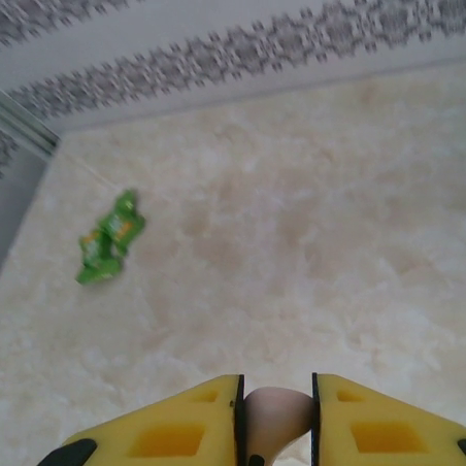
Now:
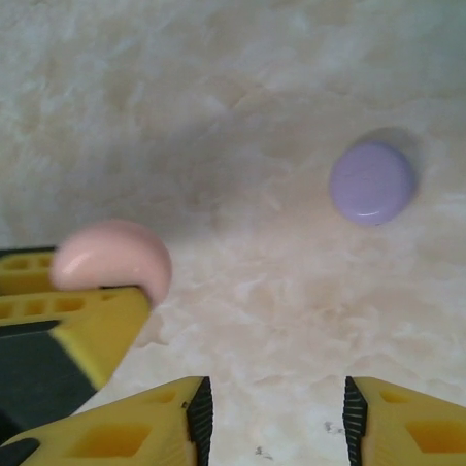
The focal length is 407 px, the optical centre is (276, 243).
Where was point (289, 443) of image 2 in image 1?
out of view
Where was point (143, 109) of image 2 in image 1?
[315, 250]
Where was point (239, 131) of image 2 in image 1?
[407, 294]
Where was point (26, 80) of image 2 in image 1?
[197, 192]
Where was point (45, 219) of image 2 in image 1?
[195, 314]
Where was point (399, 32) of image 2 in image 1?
out of view
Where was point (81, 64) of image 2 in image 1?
[257, 196]
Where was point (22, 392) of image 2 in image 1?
out of view
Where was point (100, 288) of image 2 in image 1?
hidden
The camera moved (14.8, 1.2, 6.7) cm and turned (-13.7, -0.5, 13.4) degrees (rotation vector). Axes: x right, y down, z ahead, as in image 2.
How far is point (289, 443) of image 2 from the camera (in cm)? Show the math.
Same point in image 1: out of view, so can't triangulate
Estimated depth ≈ 25.5 cm
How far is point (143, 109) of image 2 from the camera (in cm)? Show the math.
Same point in image 1: (315, 250)
Lens distortion: small
With the camera's turn undone = (315, 250) rotated by (13.7, 0.5, -13.4) degrees = (309, 142)
Parallax in x = 309 − 143 = 166 px
Pixels from centre = 309 − 276 = 33 px
Depth = (focal length × move right − pixels from centre × move ahead) / parallax = (407 × 14.8 − 33 × 6.7) / 166 = (6023.6 − 221.1) / 166 = 5802.5 / 166 = 35.0 cm
